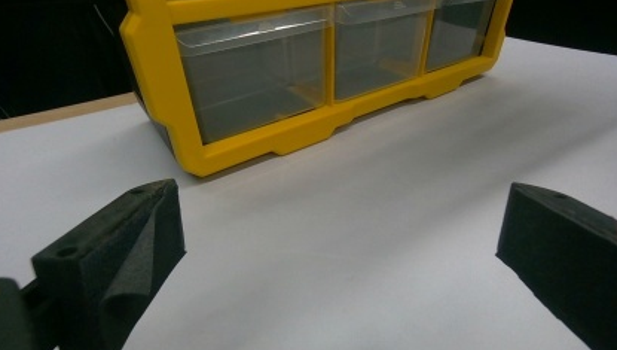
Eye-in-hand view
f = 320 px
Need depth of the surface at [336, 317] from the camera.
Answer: About 0.152 meters.
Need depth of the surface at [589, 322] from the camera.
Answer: About 0.068 meters.
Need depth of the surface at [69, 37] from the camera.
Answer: About 1.121 meters.
